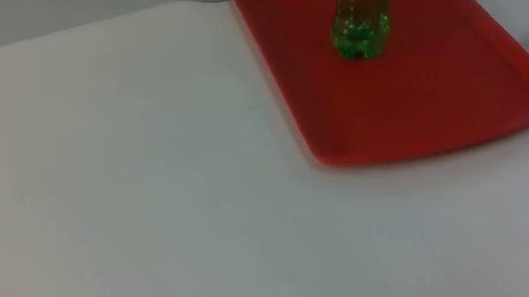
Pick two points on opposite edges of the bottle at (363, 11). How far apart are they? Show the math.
True size ≈ 5.2 cm
Endpoints: (337, 9), (388, 13)
Apparent size = √((388 - 337)² + (13 - 9)²) = 51 px
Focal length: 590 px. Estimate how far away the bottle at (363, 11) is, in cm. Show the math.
Depth = focal length × true size / apparent size = 590 × 5.2 / 51 = 60.2 cm
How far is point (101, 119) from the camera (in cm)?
61.4
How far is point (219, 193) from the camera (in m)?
0.536
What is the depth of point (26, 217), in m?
0.532
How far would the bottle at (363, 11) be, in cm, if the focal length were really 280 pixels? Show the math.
Depth = focal length × true size / apparent size = 280 × 5.2 / 51 = 28.5 cm
